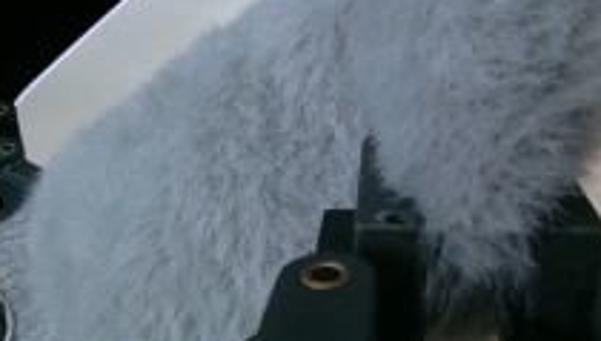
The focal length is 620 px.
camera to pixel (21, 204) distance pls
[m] Around 0.208 meters.
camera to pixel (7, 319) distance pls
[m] Around 0.190 meters.
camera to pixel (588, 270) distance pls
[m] Around 0.071 meters.
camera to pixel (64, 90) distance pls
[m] Around 0.450 meters.
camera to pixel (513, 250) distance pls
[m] Around 0.075 meters.
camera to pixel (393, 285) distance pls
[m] Around 0.073 meters.
